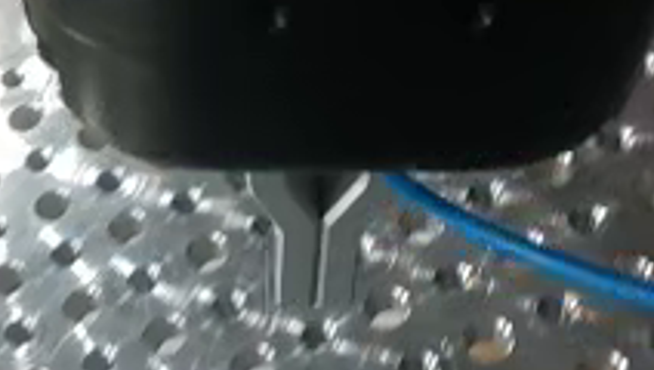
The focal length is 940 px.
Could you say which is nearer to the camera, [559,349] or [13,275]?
[559,349]

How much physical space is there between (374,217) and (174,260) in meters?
0.043

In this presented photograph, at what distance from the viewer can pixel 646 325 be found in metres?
0.176

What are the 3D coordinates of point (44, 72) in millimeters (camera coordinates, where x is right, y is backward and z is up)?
(-70, -231, 28)

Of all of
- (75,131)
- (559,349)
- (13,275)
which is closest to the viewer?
(559,349)

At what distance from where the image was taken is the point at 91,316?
19.0 centimetres

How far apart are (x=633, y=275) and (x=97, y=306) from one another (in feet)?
0.348

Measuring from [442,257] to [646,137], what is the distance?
0.161ft

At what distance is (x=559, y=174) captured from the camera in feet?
0.643

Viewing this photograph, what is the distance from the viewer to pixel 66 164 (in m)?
0.214

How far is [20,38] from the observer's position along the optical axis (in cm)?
24.0

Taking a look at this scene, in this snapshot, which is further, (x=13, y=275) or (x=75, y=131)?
(x=75, y=131)

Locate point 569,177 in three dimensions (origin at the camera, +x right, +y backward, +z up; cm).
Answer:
(4.9, -19.6, 0.1)

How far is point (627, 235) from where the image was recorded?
187mm

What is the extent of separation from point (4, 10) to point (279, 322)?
0.401 feet

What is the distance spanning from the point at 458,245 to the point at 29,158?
0.101m

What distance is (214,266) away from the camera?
194mm

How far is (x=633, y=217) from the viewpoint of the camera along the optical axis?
0.189 meters

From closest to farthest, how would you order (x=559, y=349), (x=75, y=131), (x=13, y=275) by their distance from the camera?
(x=559, y=349) → (x=13, y=275) → (x=75, y=131)

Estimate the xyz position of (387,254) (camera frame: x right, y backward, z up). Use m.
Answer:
(0.012, -0.191, -0.014)

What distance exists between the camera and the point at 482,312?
0.181 metres

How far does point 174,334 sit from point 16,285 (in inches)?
1.53
